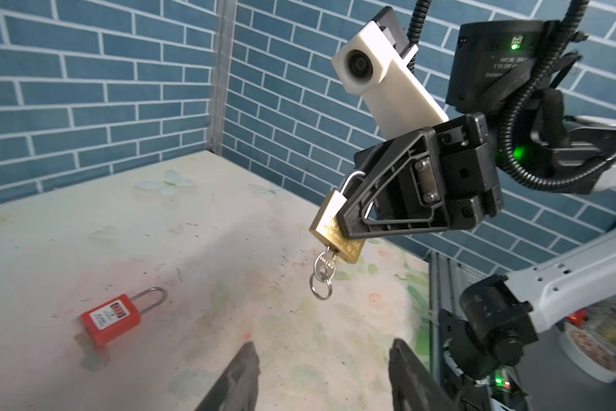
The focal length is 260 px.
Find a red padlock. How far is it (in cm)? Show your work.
Location: (113, 317)
Edges: (119, 296), (134, 326)
Span in the image = √((134 - 119)² + (326 - 296)²) = 34 px
Physical span ≈ 4.2 cm
Distance = focal length · physical span / span in the image = 260 · 4.2 / 34 = 32.1 cm
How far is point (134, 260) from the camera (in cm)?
40.2
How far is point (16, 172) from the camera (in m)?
0.437
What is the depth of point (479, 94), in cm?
20.7
